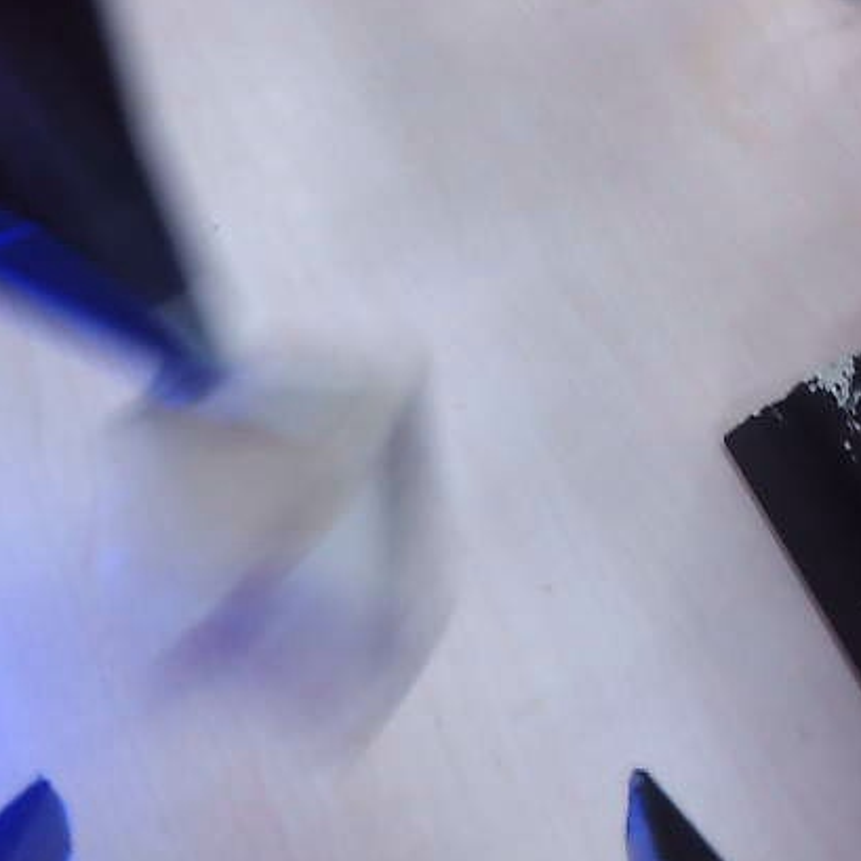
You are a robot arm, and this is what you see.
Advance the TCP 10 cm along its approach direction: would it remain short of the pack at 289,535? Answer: yes
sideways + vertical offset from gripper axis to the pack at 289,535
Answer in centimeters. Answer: Move 5.0 cm to the left and 12.6 cm down.
